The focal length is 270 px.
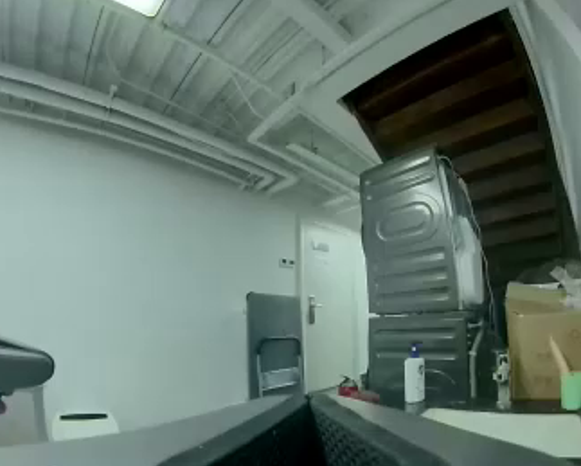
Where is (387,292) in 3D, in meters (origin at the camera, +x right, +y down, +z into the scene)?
(0.493, 0.298, 1.305)

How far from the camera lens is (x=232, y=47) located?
5.665ft

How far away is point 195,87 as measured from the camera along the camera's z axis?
6.704ft

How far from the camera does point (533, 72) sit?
1.270m

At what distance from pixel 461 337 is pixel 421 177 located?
31.65 inches

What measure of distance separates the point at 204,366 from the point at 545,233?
10.632 feet

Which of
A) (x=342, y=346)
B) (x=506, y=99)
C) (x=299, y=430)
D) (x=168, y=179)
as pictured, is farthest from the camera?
(x=342, y=346)

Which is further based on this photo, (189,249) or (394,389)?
(189,249)

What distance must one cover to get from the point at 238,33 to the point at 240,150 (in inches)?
37.49

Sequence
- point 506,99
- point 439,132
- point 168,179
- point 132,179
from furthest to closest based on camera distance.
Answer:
point 168,179 → point 132,179 → point 439,132 → point 506,99

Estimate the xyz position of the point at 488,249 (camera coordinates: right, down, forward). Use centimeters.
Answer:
(201.0, 13.1, 237.5)

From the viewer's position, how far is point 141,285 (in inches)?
77.85

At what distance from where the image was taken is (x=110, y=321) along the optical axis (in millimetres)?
1747

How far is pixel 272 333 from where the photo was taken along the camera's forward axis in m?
2.410

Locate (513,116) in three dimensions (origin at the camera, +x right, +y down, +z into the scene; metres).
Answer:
(1.544, -0.866, 1.513)

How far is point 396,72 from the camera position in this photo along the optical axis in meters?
1.785

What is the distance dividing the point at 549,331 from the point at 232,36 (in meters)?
2.250

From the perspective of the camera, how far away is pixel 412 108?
1900mm

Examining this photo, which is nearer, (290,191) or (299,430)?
(299,430)

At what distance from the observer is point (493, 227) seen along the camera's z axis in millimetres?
2199

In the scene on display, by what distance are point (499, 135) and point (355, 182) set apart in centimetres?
160.9

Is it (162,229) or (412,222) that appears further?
(162,229)

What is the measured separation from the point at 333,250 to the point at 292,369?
171.6 cm
